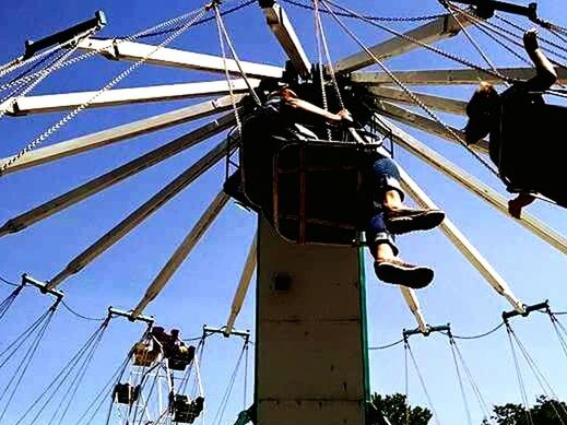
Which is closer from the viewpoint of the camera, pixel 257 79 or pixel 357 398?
pixel 357 398

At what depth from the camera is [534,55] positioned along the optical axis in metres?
6.08

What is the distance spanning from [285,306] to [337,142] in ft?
10.9

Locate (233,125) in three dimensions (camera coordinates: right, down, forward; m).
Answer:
(-0.88, -1.53, 11.11)

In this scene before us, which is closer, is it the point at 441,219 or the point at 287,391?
the point at 441,219

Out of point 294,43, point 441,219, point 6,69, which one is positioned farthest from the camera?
point 294,43

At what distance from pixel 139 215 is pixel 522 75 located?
722 centimetres

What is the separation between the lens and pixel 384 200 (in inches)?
284

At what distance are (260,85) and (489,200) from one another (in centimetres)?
455

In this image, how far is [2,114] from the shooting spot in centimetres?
853

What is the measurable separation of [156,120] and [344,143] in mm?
4599

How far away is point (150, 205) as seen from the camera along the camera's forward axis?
480 inches

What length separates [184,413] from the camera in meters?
17.9

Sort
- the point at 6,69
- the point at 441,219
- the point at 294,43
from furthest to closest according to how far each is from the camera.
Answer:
the point at 294,43, the point at 6,69, the point at 441,219

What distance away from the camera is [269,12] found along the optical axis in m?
9.68

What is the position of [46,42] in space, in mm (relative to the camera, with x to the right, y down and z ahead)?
(-3443, -2476, 9136)

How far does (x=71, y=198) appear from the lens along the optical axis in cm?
1147

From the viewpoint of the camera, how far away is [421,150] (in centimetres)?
1154

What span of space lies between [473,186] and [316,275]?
12.1 feet

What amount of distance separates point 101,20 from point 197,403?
1214 cm

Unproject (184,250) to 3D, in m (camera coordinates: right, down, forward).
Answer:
(-2.12, 0.81, 13.65)

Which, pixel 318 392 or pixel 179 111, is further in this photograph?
pixel 179 111

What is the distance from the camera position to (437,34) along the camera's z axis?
373 inches
